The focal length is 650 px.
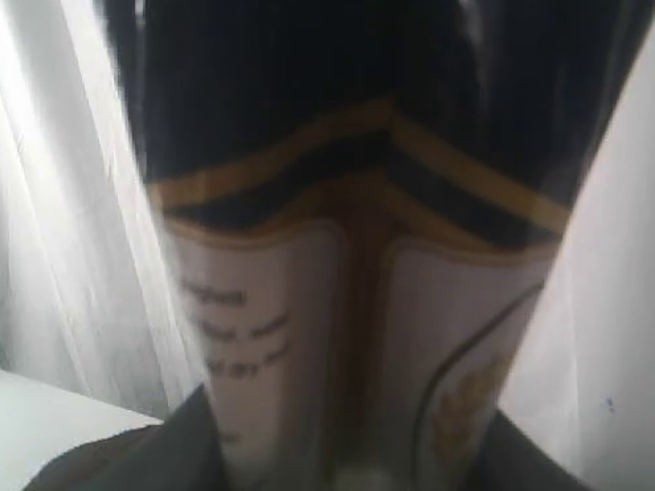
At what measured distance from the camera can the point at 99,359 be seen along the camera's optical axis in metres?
1.016

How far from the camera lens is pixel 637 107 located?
0.456 metres

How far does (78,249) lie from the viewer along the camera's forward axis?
3.079ft

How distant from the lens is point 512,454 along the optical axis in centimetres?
8.2

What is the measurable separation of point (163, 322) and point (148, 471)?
848 mm

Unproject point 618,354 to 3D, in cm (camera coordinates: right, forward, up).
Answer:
(23.5, 53.0, -8.8)

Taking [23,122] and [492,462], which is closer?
[492,462]

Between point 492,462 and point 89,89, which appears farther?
point 89,89

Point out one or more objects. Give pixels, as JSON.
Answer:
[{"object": "long dark-blue noodle packet", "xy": [344, 195]}]

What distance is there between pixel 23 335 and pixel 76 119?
1.473 feet

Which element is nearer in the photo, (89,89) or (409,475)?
(409,475)

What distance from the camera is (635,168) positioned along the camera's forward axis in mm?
470

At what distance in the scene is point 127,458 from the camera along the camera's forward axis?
0.261ft

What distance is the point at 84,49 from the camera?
0.783 metres

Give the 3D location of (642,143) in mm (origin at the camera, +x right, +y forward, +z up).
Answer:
(225, 462, 73)

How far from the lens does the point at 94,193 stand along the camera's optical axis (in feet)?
2.867

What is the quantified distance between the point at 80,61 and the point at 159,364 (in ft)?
1.381

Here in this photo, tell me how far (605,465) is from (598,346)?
114mm
